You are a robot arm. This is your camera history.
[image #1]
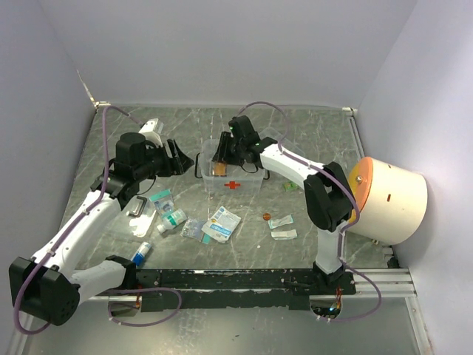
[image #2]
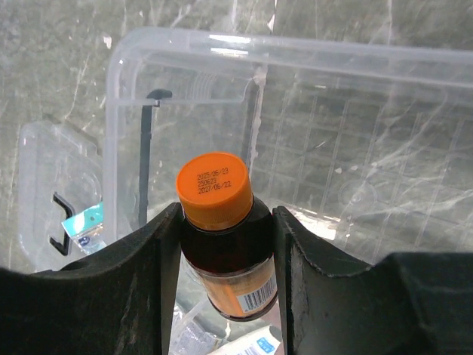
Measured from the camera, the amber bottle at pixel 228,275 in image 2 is 12.4cm away.
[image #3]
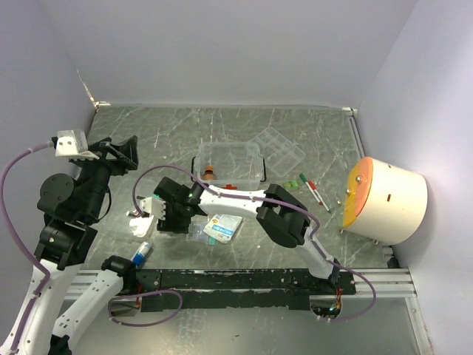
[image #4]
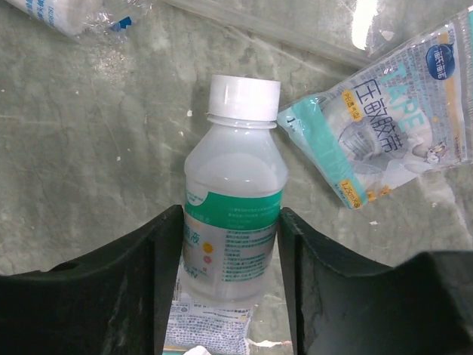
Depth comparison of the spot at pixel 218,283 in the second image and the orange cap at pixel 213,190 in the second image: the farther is the spot at pixel 218,283 in the second image.
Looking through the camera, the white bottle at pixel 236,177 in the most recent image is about 11.5cm away.
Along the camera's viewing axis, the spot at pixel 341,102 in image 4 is 12.6cm out.
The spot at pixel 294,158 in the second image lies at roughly 22.6cm from the camera.
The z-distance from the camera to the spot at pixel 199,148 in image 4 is 12.3cm.
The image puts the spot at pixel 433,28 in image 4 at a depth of 10.6cm.
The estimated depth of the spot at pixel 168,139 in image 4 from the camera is 15.2cm.
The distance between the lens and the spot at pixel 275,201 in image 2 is 24.2cm.
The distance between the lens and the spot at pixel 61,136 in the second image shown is 37.6cm.
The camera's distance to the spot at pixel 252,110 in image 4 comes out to 11.3cm.
